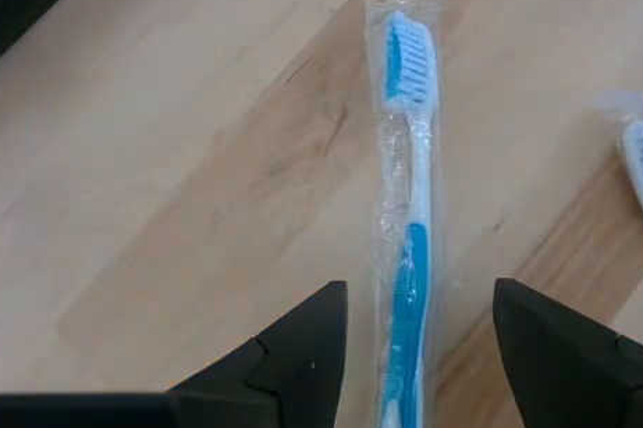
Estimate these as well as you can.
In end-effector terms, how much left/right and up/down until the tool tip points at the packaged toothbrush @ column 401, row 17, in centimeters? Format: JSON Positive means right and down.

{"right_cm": -0.5, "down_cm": -6.5}

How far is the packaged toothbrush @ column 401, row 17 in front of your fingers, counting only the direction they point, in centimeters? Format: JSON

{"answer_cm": 6.0}

